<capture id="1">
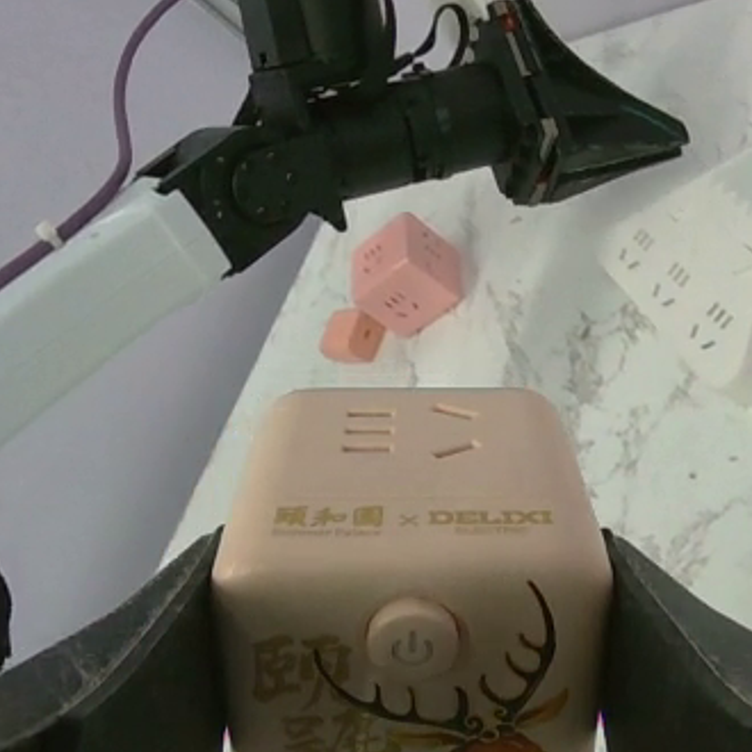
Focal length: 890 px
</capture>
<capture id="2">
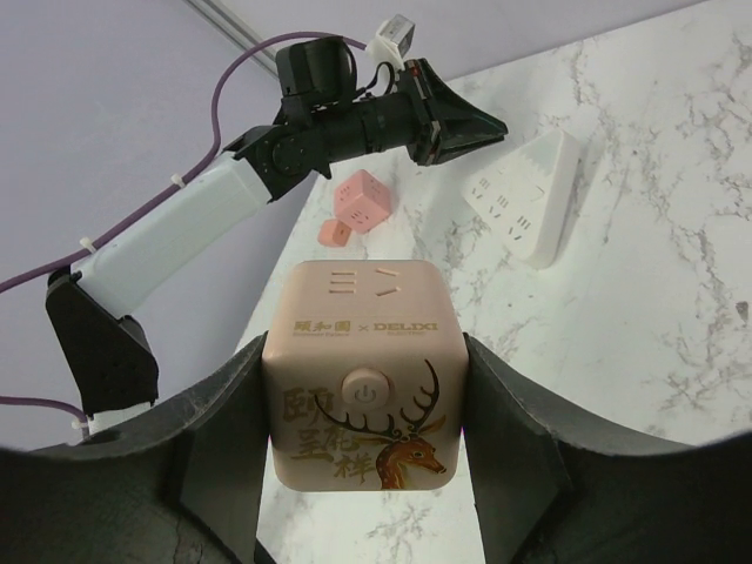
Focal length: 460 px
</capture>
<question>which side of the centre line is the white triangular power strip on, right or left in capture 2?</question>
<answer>Right</answer>
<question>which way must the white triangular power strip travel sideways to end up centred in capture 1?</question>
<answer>Left</answer>
